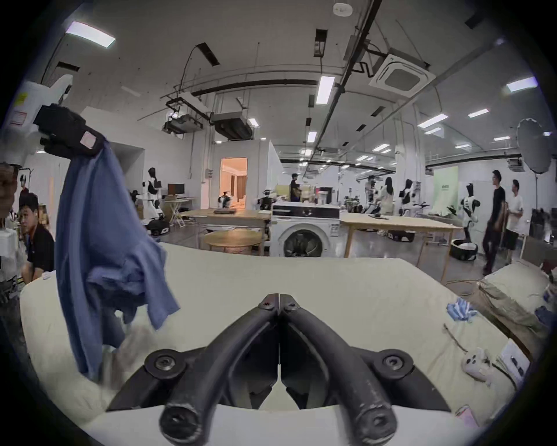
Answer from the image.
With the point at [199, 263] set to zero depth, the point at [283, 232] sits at 59.7 cm.
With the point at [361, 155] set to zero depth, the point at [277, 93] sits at -193.9 cm.
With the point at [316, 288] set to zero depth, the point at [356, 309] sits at -15.5 cm.
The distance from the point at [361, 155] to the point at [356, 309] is 874.2 cm.
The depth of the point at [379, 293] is 54.0 cm.
